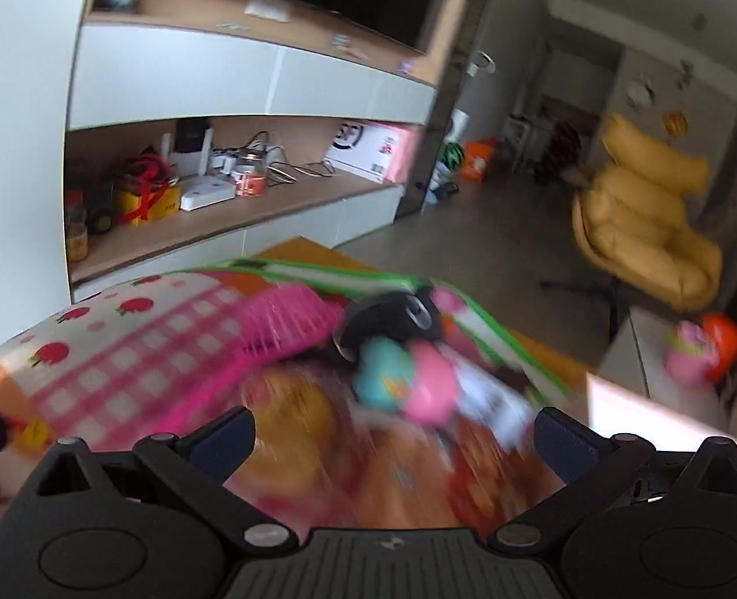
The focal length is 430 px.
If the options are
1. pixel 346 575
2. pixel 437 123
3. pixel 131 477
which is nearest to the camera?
pixel 346 575

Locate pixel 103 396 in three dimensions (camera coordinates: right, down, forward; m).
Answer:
(-0.163, 0.058, 0.220)

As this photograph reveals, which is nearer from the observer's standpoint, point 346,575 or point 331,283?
point 346,575

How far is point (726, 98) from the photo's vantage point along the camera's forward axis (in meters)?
3.288

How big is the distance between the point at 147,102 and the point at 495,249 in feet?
6.479

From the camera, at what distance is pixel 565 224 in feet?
10.712

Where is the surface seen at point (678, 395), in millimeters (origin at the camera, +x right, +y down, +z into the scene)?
(587, 180, 643)

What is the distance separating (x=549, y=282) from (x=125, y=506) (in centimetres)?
219.8

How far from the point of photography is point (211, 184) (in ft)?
3.980

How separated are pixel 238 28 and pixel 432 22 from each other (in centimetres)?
111.4

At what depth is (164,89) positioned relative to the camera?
73.3 cm

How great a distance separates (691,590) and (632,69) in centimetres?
576.1

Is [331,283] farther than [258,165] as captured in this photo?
No

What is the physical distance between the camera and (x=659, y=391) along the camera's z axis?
0.642 m

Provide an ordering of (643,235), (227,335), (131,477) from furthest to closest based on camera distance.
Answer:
(643,235) > (227,335) > (131,477)

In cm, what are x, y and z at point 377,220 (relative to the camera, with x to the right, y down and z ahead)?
(3.9, -37.2, 199.6)

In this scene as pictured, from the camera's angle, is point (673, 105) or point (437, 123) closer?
point (437, 123)

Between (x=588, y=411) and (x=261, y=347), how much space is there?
0.206 metres

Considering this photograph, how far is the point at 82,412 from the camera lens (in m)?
0.205

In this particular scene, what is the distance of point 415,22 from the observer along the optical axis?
1.585 meters

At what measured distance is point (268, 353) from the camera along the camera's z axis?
25.7 cm

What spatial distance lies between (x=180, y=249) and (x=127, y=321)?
773 millimetres

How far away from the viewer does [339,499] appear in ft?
0.598
